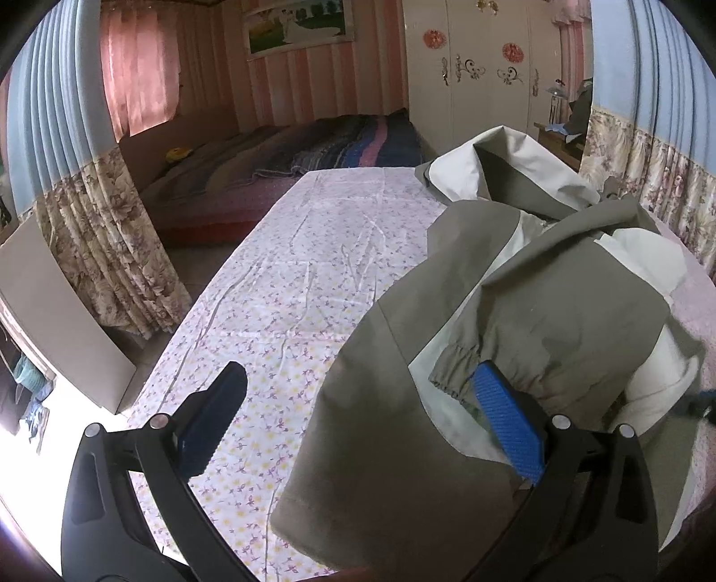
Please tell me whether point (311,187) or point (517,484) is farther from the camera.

Point (311,187) is the more distant one.

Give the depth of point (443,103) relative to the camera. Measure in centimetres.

Somewhere near 208.1 centimeters.

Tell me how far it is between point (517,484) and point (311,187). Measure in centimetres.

My estimate is 56.8 centimeters.

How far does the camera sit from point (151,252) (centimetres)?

The camera is 97.7 centimeters from point (151,252).

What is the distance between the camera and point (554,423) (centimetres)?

I'd say 5.9 centimeters.

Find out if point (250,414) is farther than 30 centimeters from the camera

No.

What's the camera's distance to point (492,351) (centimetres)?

About 15.2 centimeters.

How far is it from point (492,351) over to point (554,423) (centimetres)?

Estimated: 9.5 centimeters.

